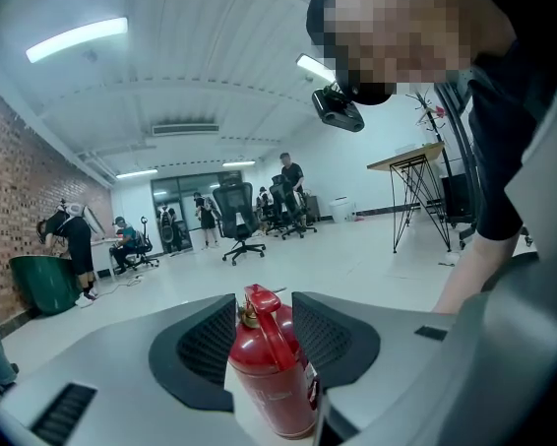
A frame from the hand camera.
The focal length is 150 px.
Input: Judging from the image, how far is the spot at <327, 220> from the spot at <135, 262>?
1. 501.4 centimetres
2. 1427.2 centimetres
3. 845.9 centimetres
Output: 1. 501.4 centimetres
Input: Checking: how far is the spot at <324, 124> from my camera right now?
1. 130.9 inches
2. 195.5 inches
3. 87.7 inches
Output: 1. 130.9 inches
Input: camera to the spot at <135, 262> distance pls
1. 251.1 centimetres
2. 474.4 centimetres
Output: 1. 251.1 centimetres
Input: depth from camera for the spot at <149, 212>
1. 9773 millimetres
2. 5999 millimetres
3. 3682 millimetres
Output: 3. 3682 millimetres
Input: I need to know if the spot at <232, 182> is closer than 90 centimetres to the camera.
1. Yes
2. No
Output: 2. No
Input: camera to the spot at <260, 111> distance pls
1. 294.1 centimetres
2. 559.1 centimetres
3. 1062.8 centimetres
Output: 1. 294.1 centimetres
